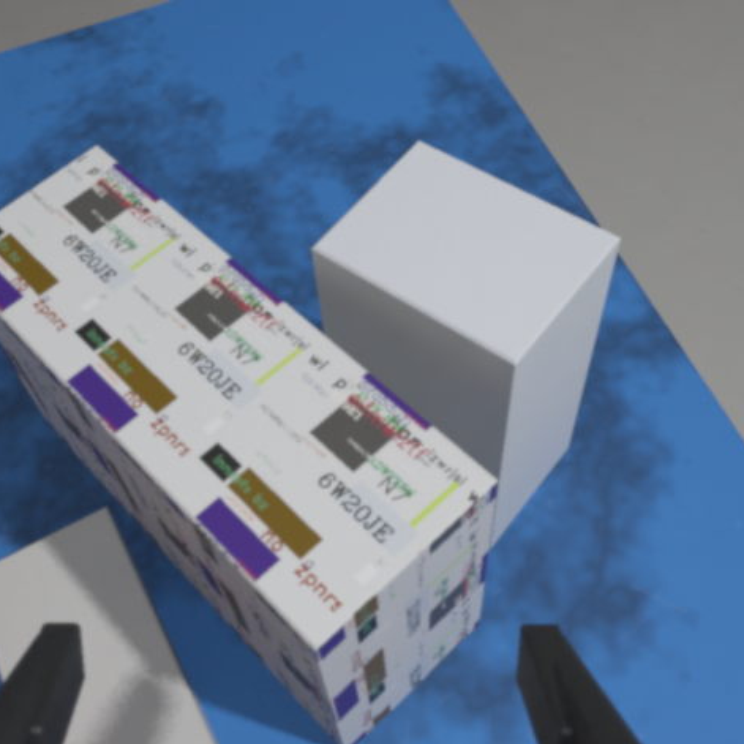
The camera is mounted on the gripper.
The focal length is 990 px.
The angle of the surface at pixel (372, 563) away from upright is 90 deg.
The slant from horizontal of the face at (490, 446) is 90 deg.
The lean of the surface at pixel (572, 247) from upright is 90 deg.
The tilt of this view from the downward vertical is 33 deg.
